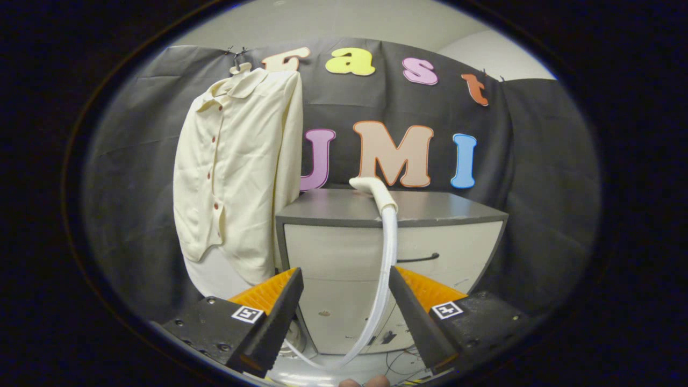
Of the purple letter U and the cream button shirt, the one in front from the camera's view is the cream button shirt.
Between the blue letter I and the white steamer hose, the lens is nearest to the white steamer hose.
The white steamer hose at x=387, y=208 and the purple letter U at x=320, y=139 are 19.9 in apart.
